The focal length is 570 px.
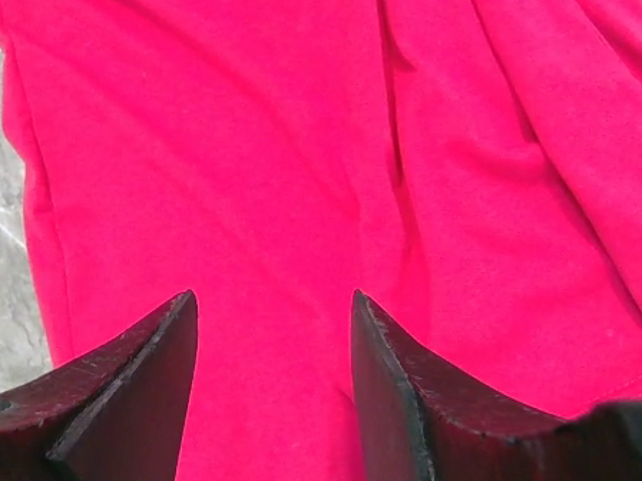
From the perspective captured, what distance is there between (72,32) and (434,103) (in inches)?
6.60

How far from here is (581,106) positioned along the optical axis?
0.760 ft

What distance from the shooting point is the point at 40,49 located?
0.831 feet

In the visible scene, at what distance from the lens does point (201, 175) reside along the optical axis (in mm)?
244

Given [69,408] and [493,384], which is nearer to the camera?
[69,408]

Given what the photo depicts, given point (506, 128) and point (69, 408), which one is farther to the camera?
point (506, 128)

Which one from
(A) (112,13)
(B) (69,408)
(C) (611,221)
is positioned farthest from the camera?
(A) (112,13)

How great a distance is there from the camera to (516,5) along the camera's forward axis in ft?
0.79

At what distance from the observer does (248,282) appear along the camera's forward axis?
0.24 meters

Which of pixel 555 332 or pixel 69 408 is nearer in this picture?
pixel 69 408

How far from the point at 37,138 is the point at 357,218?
150mm

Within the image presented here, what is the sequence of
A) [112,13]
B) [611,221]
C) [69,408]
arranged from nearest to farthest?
[69,408] → [611,221] → [112,13]

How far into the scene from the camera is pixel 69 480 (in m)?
0.07

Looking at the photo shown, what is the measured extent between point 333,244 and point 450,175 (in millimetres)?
57

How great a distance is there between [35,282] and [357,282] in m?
0.15

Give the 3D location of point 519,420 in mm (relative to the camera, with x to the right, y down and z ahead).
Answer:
(25, 22, 71)

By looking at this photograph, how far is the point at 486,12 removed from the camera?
24.1 centimetres

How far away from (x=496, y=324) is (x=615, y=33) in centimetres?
12.8

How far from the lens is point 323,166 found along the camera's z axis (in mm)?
240

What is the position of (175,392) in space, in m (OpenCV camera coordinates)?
(-0.032, 0.033, 0.122)

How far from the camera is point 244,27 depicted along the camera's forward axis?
0.25 metres

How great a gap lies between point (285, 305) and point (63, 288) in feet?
0.33

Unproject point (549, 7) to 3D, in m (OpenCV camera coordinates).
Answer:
(0.095, -0.097, 0.238)
